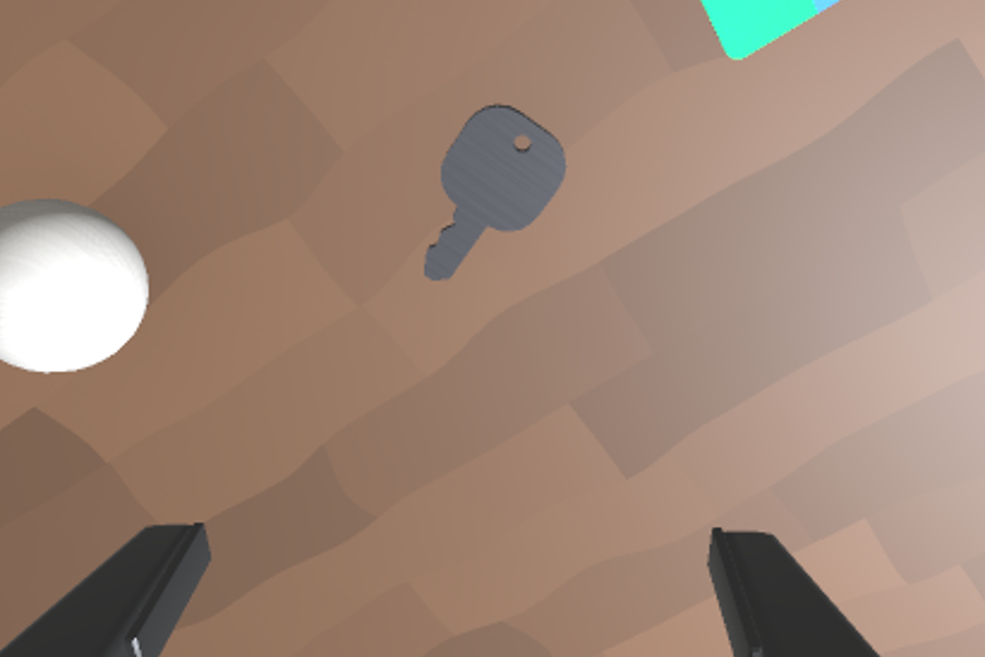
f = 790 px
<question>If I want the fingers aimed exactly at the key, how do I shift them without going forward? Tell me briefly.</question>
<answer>Just 0.0 in to the right and 0.9 in up.</answer>
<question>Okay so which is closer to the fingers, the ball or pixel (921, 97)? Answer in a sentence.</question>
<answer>Pretty sure it's the ball.</answer>
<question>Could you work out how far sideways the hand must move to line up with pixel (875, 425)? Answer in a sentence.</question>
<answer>It's 4.2 in to the right.</answer>
